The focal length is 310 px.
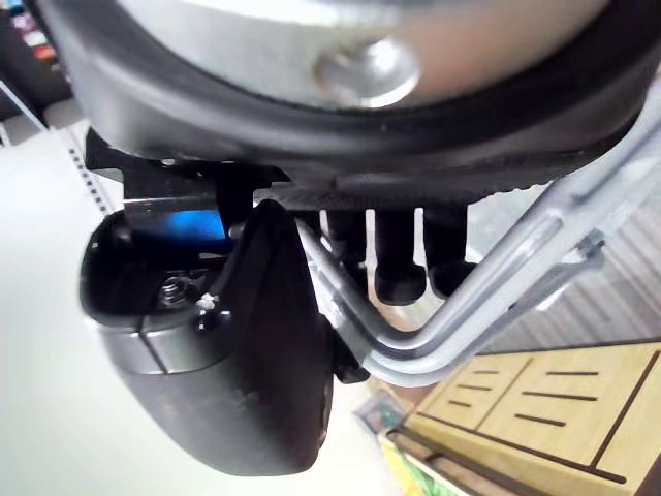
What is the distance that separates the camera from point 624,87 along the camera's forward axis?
4.7 cm

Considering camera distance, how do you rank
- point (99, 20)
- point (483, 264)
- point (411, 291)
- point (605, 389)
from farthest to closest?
point (605, 389), point (411, 291), point (483, 264), point (99, 20)

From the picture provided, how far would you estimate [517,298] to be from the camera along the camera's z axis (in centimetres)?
9.6

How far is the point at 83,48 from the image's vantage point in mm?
41

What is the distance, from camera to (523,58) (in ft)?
0.14

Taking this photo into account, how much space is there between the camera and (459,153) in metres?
0.05

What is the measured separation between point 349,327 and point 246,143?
2.95 inches

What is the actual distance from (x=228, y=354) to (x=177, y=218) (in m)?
0.03

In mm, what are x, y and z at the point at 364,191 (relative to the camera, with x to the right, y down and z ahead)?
(6, -14, 72)

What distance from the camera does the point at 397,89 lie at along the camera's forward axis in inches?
1.75

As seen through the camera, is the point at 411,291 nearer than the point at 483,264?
No

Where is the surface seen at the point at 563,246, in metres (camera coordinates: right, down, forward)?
(0.062, -0.002, 0.085)

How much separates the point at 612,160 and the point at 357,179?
0.219ft

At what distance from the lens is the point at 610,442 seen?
20.17 inches

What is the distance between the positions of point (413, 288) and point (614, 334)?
2.910ft

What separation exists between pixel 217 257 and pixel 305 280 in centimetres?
2.4

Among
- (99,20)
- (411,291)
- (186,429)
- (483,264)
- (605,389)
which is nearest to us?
(99,20)

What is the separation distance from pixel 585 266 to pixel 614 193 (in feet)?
0.23

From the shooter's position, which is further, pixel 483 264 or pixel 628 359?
pixel 628 359

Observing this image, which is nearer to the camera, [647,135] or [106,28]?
[106,28]

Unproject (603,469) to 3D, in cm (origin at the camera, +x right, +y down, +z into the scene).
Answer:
(42.0, 34.2, 47.9)

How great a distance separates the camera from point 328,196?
86 millimetres

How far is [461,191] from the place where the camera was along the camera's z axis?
7.6cm
